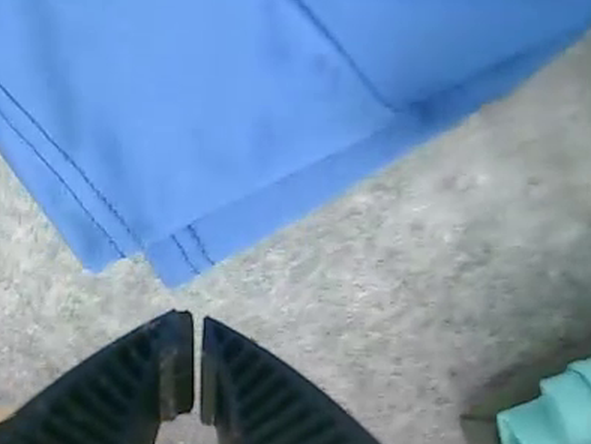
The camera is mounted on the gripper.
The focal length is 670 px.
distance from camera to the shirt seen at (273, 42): 17.8 cm
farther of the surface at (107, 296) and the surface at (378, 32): the surface at (107, 296)
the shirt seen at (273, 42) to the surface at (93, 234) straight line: 8.1 cm
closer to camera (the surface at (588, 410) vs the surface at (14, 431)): the surface at (14, 431)
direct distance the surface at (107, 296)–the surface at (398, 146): 10.7 cm
